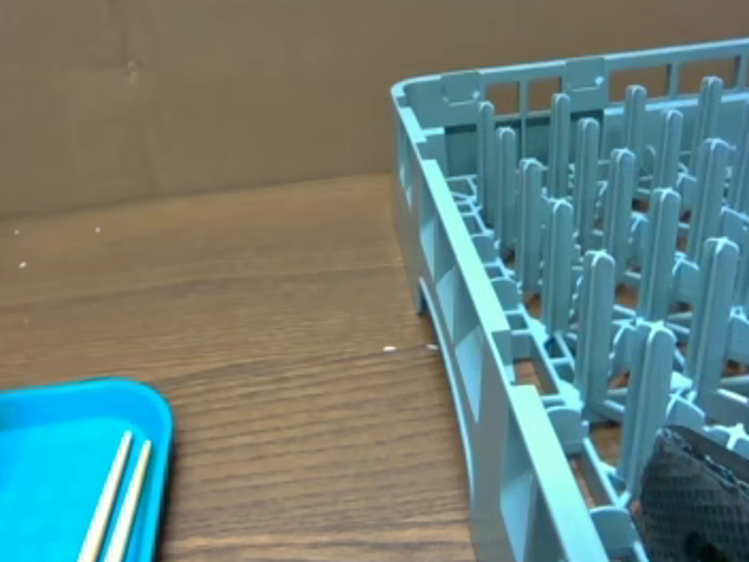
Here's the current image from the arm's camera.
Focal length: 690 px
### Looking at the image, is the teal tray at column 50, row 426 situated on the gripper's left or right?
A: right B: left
B: left

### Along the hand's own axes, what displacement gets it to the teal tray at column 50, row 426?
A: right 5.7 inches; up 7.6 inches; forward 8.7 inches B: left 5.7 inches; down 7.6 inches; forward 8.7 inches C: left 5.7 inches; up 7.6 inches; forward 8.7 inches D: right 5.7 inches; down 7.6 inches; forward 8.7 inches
B: left 5.7 inches; down 7.6 inches; forward 8.7 inches

